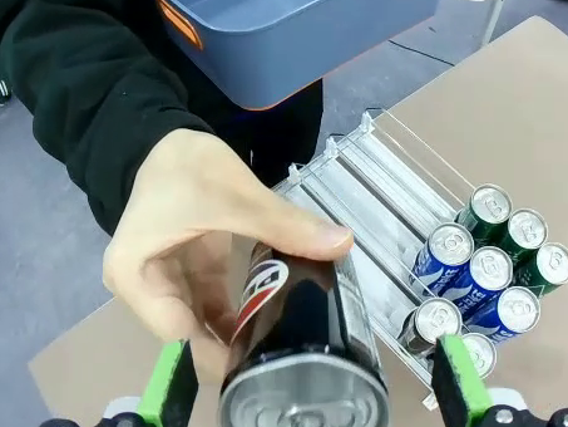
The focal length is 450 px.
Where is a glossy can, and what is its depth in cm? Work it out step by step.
Position in the image: (445, 253)
Edge pixels: (423, 248), (459, 271)
Size in pixels = √((459 - 423)² + (271 - 248)²) = 43 px
Physical size ≈ 4.8 cm
Distance = focal length · physical size / size in pixels = 450 · 4.8 / 43 = 50.2 cm
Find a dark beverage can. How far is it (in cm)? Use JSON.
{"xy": [436, 318], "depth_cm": 46.3}
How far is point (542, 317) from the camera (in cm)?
58.2
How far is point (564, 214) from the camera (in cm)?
65.4
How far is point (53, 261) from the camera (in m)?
1.54
